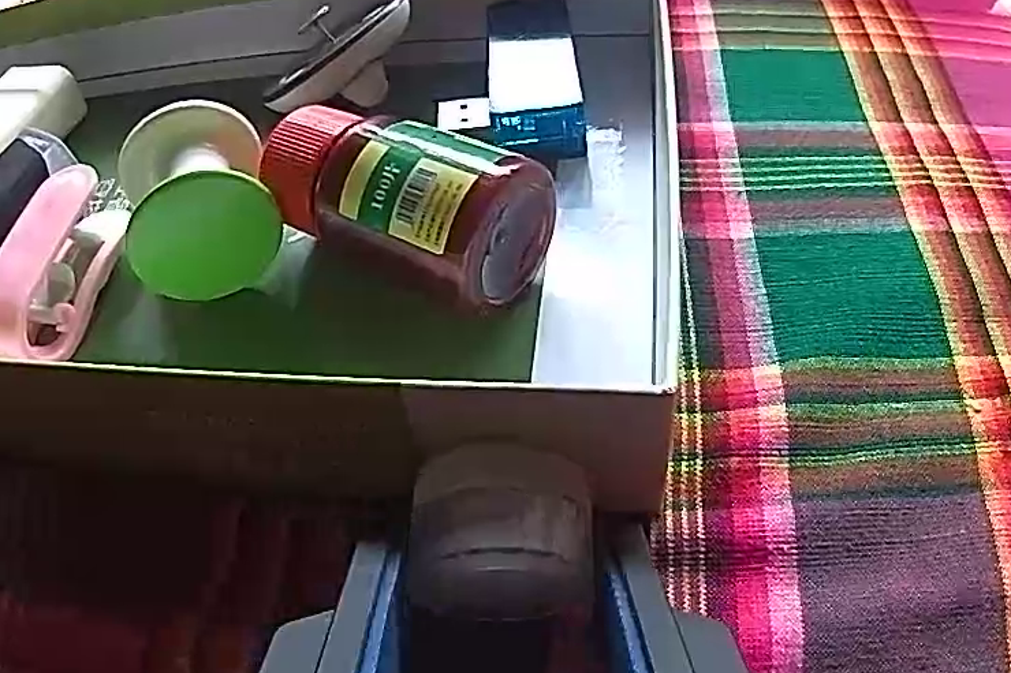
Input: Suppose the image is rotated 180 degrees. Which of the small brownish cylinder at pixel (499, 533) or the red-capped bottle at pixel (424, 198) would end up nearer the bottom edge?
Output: the red-capped bottle
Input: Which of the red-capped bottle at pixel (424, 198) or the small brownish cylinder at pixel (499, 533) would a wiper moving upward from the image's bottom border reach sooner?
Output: the small brownish cylinder
